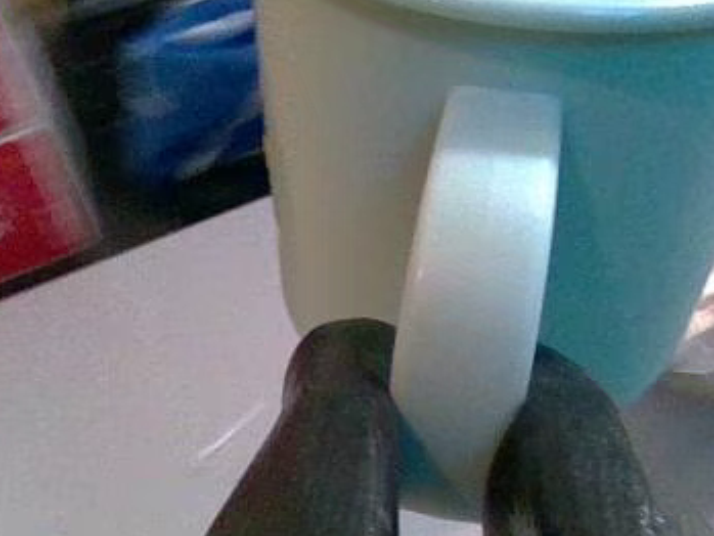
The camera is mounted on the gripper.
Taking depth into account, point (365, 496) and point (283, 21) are 2.4 inches apart.
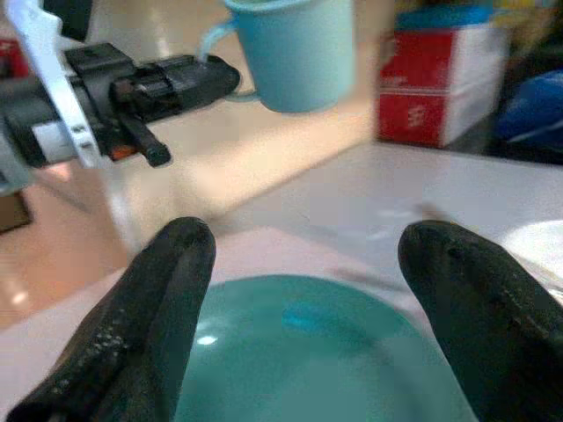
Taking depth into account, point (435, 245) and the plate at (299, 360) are 7.4 inches apart.
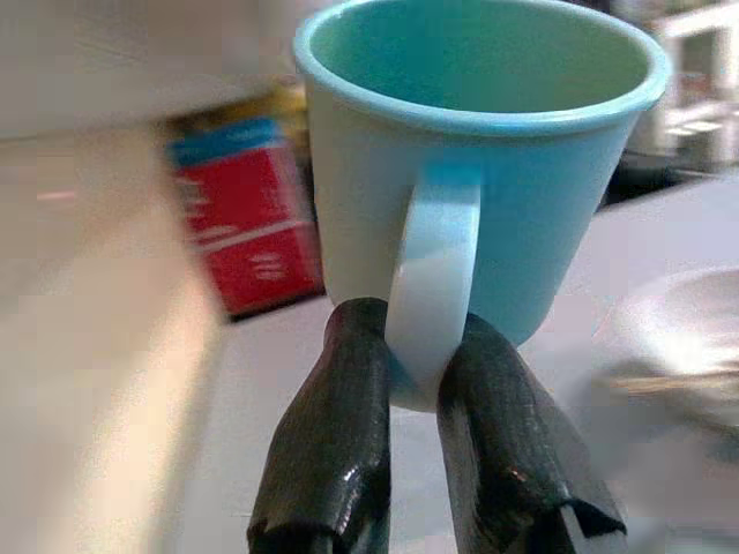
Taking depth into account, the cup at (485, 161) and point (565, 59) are 2.5 inches apart.
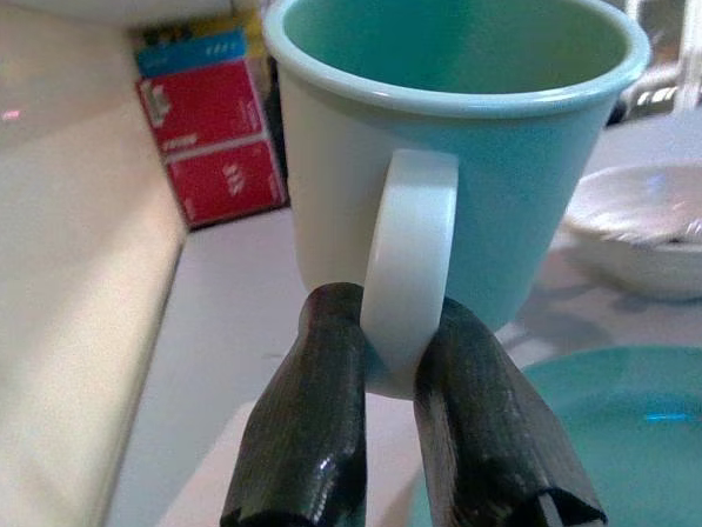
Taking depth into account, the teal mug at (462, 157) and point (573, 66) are 2.4 inches apart.
